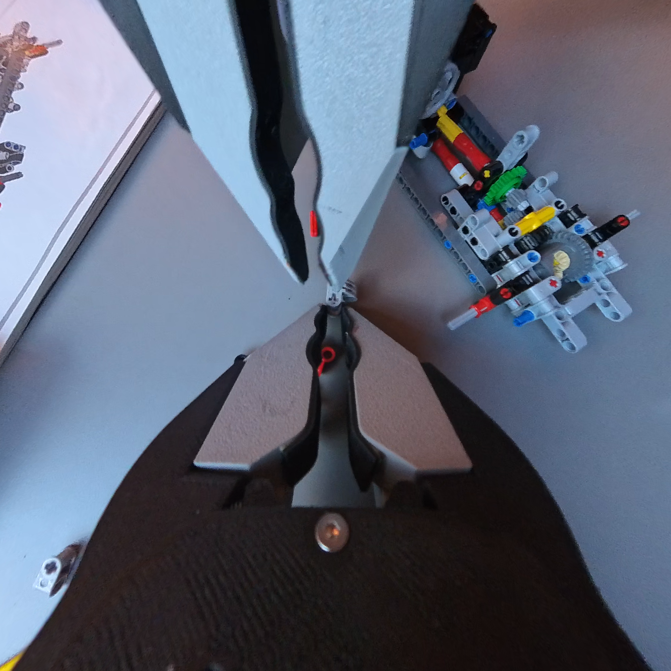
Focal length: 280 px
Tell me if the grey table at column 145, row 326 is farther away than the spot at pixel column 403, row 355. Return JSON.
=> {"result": true}
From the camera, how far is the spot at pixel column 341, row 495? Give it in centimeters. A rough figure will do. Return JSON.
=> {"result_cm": 14}
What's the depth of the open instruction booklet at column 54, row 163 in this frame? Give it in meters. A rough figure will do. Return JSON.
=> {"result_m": 0.16}
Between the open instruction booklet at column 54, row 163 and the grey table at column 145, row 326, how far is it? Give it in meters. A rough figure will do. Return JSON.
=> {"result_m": 0.11}
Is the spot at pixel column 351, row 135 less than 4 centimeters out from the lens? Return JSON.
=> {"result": false}
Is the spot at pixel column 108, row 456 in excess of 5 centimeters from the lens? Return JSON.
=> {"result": true}
